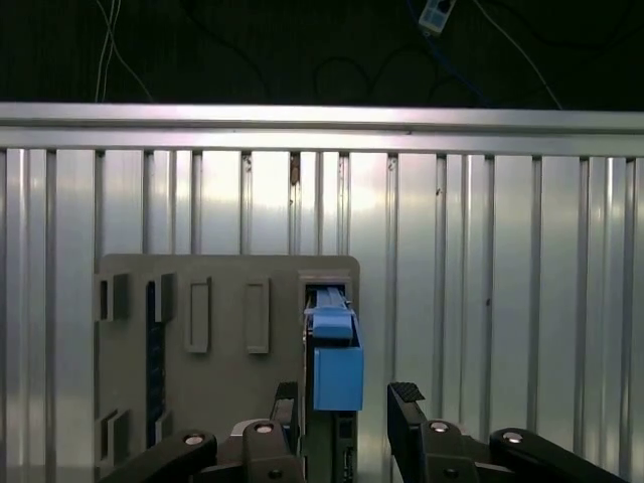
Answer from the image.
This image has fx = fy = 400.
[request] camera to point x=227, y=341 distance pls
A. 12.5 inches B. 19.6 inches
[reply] A
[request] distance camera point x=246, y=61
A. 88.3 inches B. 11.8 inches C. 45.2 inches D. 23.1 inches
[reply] C
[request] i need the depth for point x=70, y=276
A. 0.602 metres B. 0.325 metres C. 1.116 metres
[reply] B
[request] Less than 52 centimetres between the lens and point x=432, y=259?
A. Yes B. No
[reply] A
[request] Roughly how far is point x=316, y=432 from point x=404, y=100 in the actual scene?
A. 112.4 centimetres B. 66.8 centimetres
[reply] A
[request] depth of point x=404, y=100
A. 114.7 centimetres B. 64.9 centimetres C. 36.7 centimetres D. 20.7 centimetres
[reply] A
